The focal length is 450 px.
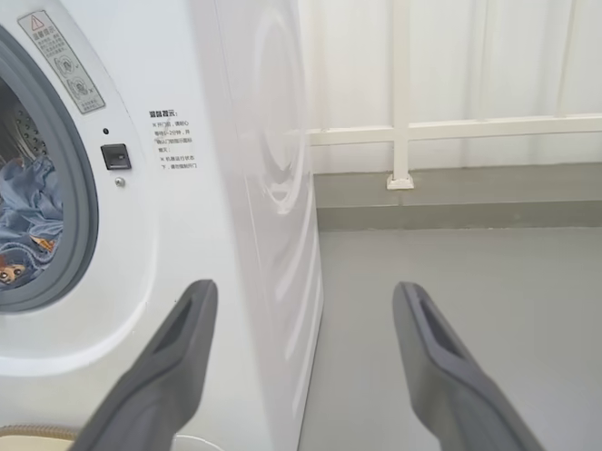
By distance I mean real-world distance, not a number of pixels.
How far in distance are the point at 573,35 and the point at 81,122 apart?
3.957 feet

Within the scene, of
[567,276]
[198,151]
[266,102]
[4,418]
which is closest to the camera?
[198,151]

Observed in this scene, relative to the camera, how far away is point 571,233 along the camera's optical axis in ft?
3.70

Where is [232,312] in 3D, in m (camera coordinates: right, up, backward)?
(-0.066, -0.081, -0.409)

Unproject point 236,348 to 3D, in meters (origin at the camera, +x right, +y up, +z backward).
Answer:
(-0.066, -0.122, -0.430)

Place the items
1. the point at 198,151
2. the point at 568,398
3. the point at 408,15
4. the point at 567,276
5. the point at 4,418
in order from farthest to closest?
the point at 408,15, the point at 567,276, the point at 568,398, the point at 4,418, the point at 198,151

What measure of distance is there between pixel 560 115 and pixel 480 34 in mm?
303

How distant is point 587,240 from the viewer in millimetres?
1095

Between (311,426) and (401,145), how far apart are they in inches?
33.35

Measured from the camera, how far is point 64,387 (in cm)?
49.8

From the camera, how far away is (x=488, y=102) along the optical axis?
4.074ft

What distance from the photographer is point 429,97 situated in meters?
1.26

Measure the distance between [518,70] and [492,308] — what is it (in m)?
0.67

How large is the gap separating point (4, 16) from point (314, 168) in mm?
1116

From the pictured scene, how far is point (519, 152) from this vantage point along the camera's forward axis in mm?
1341

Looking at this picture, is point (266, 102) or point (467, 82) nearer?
point (266, 102)

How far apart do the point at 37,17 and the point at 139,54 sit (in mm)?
93

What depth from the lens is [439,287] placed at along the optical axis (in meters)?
0.97

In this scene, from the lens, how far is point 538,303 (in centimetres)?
89.1

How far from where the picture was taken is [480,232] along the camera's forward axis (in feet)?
3.88

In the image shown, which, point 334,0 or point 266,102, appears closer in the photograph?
point 266,102

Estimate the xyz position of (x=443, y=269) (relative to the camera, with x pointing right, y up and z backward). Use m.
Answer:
(0.326, -0.102, -1.042)

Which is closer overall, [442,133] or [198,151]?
[198,151]
